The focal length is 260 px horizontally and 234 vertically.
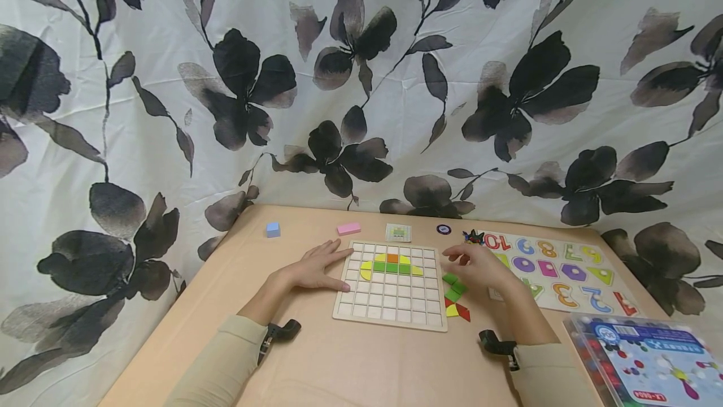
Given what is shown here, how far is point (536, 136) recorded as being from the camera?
1.847ft

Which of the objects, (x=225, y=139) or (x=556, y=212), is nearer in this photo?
(x=225, y=139)

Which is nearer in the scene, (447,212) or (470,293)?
(470,293)

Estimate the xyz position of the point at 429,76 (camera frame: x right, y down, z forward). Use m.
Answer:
(0.130, -0.272, 0.510)

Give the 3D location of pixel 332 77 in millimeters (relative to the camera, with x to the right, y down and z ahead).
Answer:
(-58, -269, 507)

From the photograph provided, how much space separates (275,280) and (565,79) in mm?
685

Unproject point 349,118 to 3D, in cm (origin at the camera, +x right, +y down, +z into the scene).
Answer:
(-3.1, -21.5, 60.2)

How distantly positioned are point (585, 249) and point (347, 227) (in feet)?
2.012

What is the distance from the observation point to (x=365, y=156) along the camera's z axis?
2.110 ft

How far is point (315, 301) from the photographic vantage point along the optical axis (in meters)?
0.542

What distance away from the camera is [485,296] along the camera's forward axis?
1.843 feet

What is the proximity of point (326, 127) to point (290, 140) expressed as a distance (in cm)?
9.2

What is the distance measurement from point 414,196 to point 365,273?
27.2 centimetres

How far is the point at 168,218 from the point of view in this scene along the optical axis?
0.502 meters

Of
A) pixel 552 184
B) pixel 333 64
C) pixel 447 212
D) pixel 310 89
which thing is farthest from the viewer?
pixel 447 212

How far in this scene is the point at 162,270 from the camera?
1.645 ft

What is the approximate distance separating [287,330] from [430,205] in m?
0.486

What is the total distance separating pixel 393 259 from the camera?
63.3 cm

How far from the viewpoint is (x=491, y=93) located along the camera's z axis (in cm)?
52.8

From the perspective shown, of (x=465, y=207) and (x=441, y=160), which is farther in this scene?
(x=465, y=207)

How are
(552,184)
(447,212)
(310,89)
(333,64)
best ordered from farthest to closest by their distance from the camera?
(447,212) > (552,184) > (310,89) > (333,64)

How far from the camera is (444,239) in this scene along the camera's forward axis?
2.265 ft

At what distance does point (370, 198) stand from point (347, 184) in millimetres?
84
